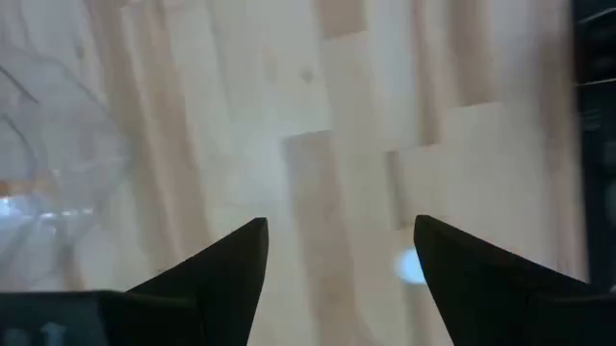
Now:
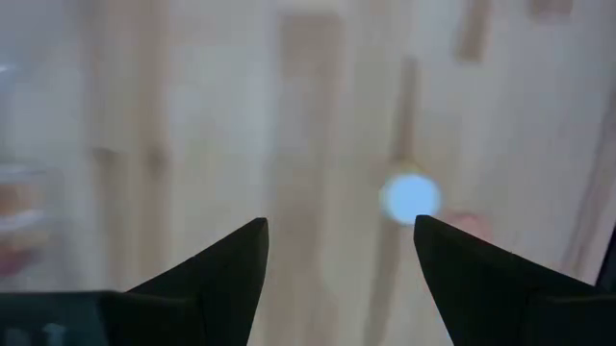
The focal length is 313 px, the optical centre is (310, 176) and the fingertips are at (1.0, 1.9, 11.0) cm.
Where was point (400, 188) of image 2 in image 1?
[408, 259]
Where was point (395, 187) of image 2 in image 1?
[405, 258]
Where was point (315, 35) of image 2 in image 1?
[313, 147]
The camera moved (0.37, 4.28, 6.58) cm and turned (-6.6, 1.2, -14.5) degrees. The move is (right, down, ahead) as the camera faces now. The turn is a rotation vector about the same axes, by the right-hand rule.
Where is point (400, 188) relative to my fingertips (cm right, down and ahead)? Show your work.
Match in image 1: (408, 259)
Lens distortion: small
Corrected for the turn = (408, 259) rotated by (6.6, -1.2, 14.5) degrees = (380, 242)
Parallax in y = 242 − 188 = 54 px
Pixels from centre = 242 − 176 = 66 px
Depth = (focal length × move down − pixels from centre × move ahead) / parallax = (313 × 4.28 − 66 × 6.58) / 54 = (1339.64 − 434.28) / 54 = 905.36 / 54 = 16.8 cm
Right of the camera = (x − centre x) × depth / focal length = (400 − 310) × 16.8 / 313 = 4.8 cm
Down from the camera = (y − centre y) × depth / focal length = (188 − 176) × 16.8 / 313 = 0.6 cm
Offset = (right, down, depth) − fingertips = (4.8, 0.6, 16.8) − (1.0, 1.9, 11.0) = (3.8, -1.3, 5.8) cm
Between the fingers? no
